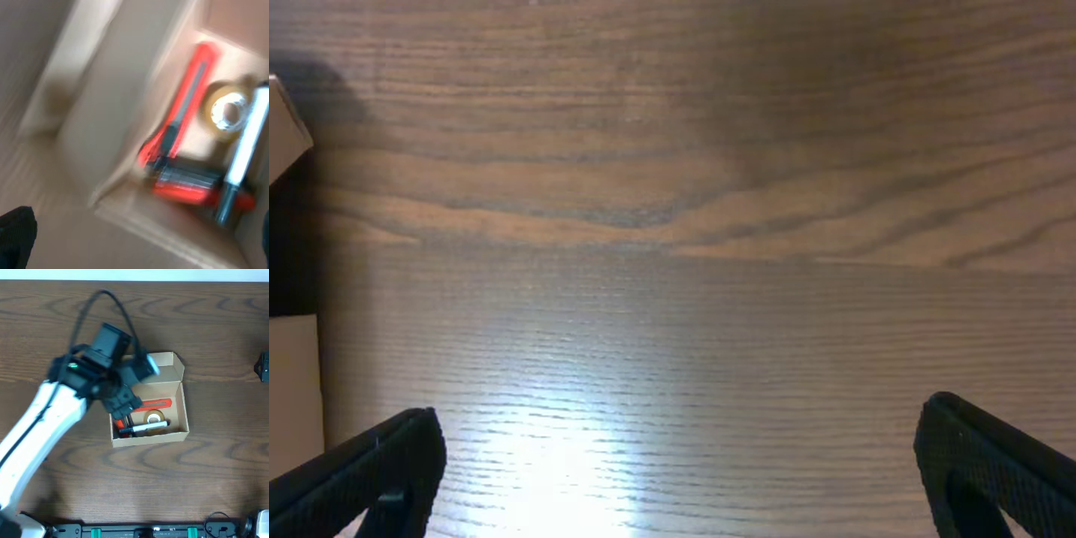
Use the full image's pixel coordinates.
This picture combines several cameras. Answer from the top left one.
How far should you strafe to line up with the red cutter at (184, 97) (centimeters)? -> Right: 4.4 centimeters.
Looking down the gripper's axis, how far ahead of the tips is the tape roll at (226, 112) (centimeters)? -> 16.9 centimeters.
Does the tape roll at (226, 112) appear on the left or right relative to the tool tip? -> Right.
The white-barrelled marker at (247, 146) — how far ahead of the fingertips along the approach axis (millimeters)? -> 142 millimeters.
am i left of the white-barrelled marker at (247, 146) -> Yes.
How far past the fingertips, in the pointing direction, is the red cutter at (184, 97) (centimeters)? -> 18.3 centimeters.
